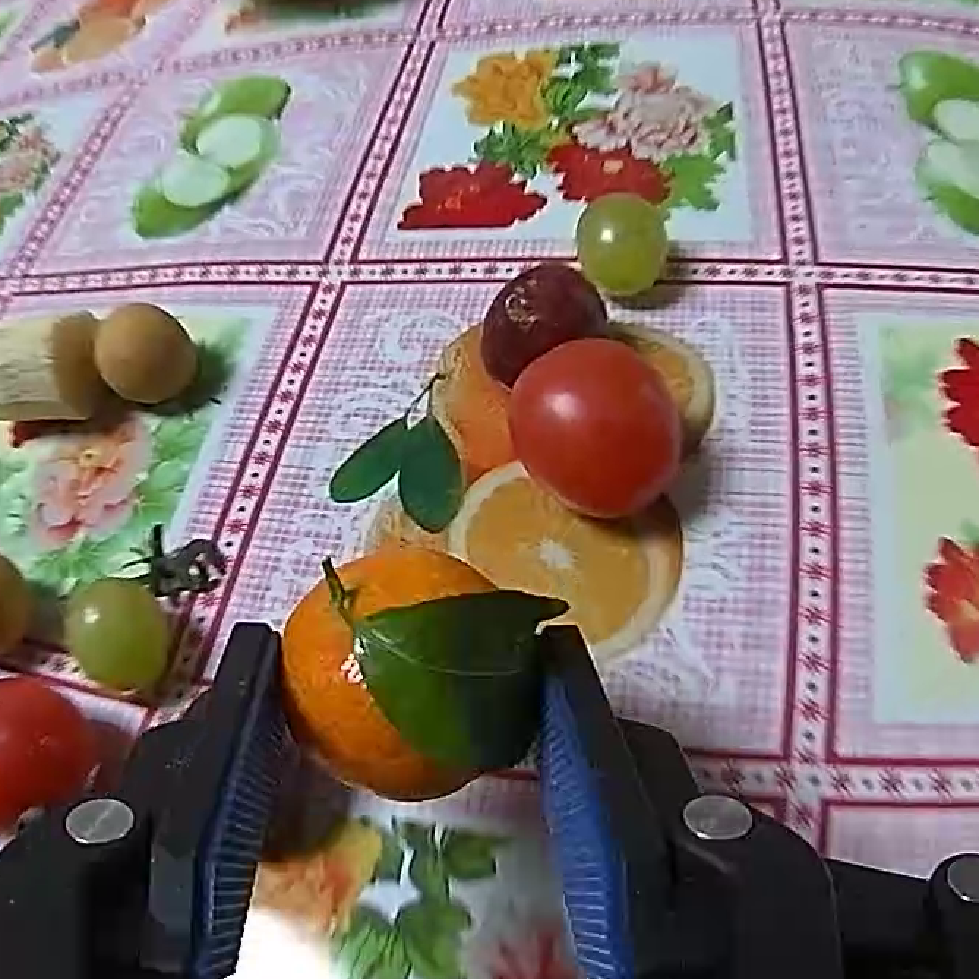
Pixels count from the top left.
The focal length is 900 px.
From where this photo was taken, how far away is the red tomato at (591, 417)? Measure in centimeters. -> 16.3 centimeters.
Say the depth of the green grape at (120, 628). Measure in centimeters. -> 16.9 centimeters.
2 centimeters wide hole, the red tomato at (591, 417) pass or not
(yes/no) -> No.
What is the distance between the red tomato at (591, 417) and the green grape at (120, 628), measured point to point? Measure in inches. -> 3.9 inches.
